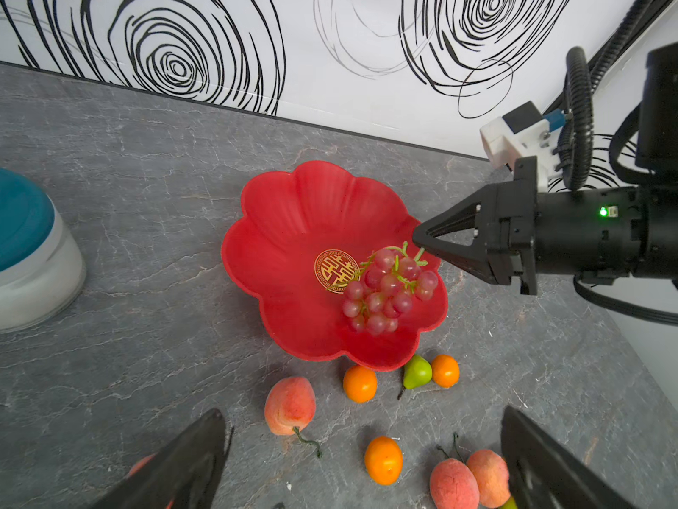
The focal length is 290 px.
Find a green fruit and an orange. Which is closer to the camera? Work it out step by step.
Green fruit: at (416, 370), depth ≈ 29.8 cm
Orange: at (382, 457), depth ≈ 24.0 cm
Comparison: 24.0 < 29.8
Answer: orange
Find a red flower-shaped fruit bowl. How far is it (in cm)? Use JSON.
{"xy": [320, 216], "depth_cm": 38.1}
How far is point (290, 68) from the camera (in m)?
0.463
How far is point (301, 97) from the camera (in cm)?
49.9
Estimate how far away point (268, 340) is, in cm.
28.1
